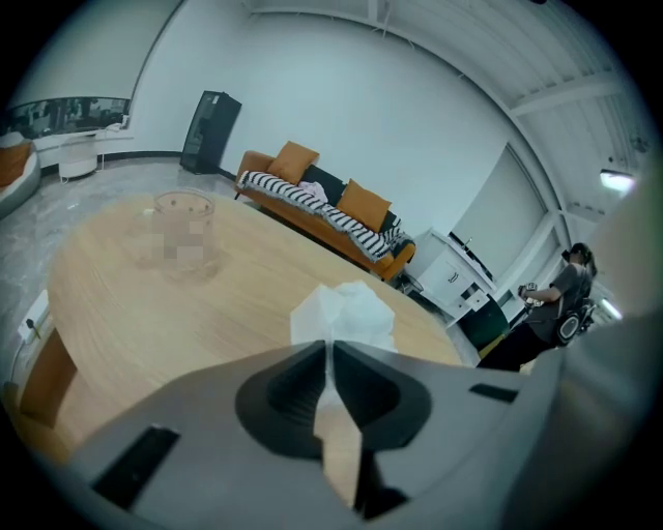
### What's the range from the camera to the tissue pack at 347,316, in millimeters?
I'd estimate 119 mm.

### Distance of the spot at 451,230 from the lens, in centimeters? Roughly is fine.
That's 161 cm.

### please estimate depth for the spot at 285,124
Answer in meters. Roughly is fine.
Estimated at 1.39 m.

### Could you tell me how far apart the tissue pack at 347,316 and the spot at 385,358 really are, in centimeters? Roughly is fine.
~5 cm

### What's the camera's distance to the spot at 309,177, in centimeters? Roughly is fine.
154 cm, roughly.

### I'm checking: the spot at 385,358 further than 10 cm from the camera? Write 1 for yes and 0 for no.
0

